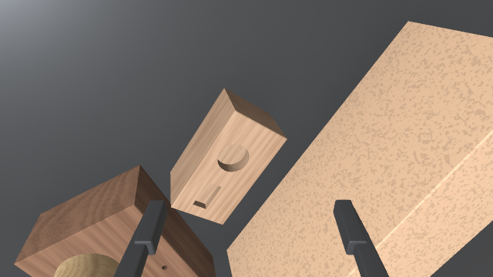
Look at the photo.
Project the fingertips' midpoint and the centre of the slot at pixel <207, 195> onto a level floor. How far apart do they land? About 3.6 centimetres.
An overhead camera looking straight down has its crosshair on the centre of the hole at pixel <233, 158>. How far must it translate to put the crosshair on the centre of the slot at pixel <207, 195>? About 3.2 centimetres.
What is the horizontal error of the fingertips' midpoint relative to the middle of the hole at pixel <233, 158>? About 0.5 centimetres.
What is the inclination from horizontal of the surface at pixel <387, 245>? About 0°.
